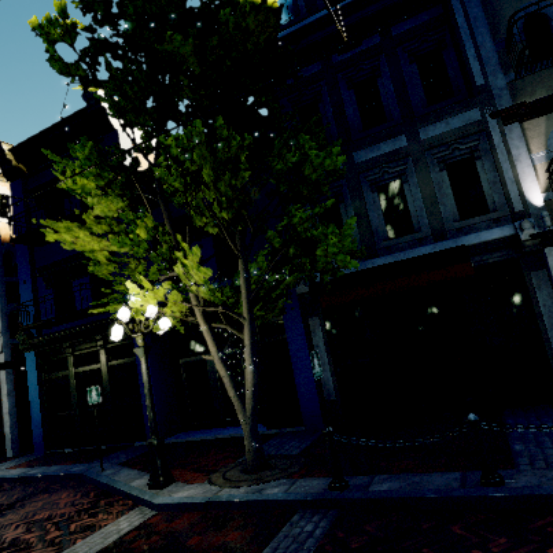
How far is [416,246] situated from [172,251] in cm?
584

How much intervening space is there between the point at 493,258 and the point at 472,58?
460 cm

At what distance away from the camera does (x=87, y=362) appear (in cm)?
1433

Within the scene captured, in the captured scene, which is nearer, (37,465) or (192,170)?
(192,170)

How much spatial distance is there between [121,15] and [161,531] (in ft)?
30.7

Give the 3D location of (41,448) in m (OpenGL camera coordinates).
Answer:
(-7.99, -5.81, -14.54)

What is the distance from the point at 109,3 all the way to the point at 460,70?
807 centimetres

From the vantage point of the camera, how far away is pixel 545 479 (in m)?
5.60

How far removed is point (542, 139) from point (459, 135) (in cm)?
165

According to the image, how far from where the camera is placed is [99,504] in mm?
8240

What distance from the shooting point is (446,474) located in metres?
6.34

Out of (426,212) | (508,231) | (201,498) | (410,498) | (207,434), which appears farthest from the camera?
(207,434)

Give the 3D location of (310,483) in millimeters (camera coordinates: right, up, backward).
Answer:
(508, -3204, -6907)

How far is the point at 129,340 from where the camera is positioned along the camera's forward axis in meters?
13.5

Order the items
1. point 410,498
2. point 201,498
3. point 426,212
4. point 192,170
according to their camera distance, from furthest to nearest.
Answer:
point 426,212 > point 192,170 > point 201,498 > point 410,498

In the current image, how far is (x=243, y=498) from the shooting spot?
6.70 meters

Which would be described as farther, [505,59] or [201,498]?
[505,59]

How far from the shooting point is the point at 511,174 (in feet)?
32.0

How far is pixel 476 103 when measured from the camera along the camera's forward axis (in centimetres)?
1010

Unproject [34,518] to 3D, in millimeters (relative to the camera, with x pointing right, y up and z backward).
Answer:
(-4553, -4527, -8064)

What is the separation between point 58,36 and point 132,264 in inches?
173

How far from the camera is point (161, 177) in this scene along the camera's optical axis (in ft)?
25.0

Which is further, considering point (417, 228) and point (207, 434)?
point (207, 434)
